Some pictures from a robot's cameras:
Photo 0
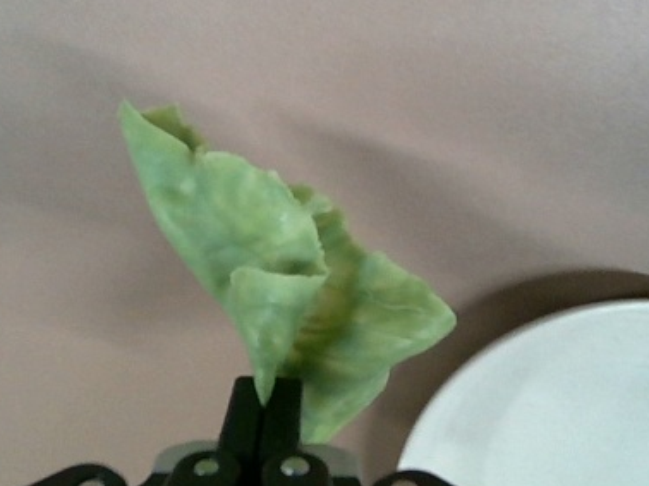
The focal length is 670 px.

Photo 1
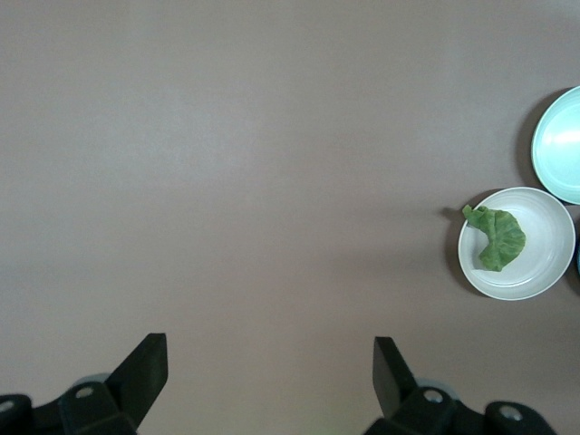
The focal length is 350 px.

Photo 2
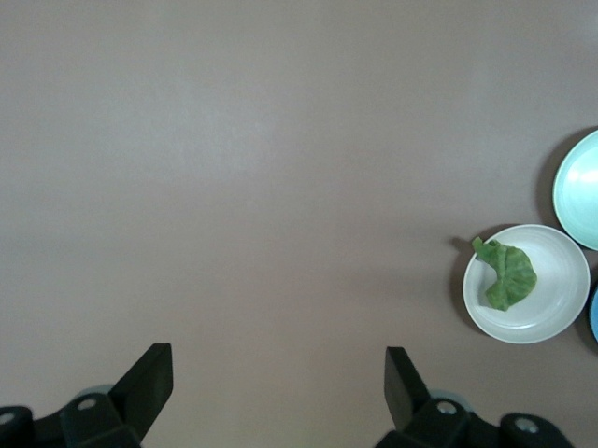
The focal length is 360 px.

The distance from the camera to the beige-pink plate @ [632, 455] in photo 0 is 30.9cm.
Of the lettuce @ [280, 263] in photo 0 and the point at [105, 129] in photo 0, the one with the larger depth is the point at [105, 129] in photo 0.
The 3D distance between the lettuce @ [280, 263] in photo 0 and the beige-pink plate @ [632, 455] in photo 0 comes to 23.3cm.
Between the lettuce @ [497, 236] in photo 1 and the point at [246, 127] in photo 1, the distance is 46.6cm.
